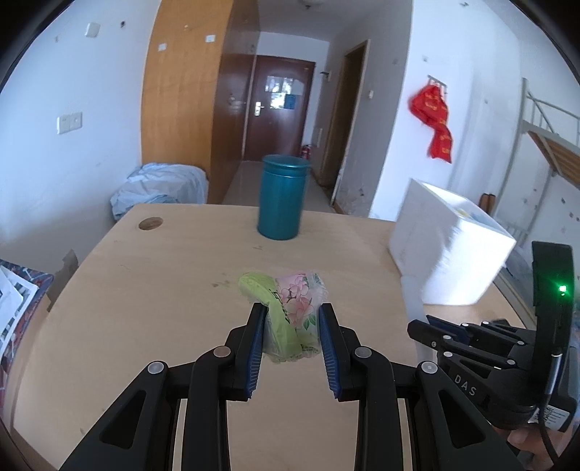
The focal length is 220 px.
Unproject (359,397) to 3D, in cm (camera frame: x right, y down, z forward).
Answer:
(2.4, 5.1, 6.4)

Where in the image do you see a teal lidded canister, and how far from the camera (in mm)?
(283, 197), 369 mm

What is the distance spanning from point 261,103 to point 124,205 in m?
3.120

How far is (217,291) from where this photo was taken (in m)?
0.286

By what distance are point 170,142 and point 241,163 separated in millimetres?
2364

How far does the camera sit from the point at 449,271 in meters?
0.272

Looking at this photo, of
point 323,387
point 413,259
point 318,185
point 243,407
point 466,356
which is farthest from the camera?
point 318,185

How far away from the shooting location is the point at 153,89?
1.009m

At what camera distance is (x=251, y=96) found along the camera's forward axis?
3.033 metres

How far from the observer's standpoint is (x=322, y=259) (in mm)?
381

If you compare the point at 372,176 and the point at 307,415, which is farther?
the point at 372,176

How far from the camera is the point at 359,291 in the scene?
12.88 inches

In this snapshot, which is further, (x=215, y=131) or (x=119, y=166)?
(x=215, y=131)

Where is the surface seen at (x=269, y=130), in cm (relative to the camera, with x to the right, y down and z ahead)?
(-39.0, -210.2, 342.9)

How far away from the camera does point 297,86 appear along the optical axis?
3.001 meters

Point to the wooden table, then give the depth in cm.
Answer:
(174, 275), 29.5 cm

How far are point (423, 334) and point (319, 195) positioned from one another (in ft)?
8.843

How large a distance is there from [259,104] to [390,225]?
3622 mm

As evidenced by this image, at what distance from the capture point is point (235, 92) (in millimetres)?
1802
